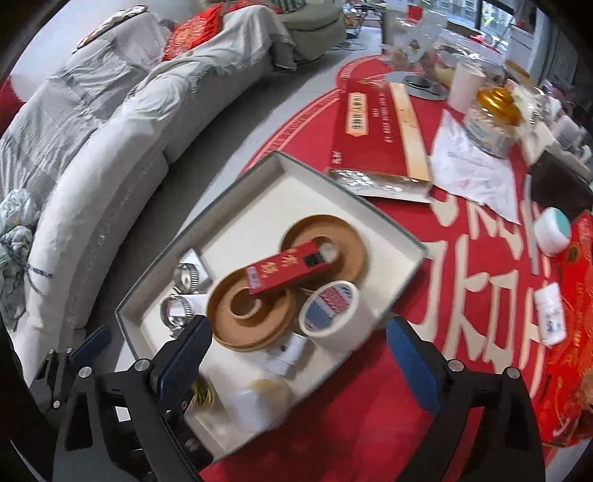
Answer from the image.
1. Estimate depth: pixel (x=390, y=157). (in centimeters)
about 24.2 cm
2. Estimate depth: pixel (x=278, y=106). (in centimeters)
about 107.2 cm
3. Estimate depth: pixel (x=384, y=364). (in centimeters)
about 18.0 cm
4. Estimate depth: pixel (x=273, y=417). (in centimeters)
about 14.9 cm
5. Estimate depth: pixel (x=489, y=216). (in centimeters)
about 21.6 cm
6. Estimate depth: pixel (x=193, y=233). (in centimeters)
about 24.2 cm
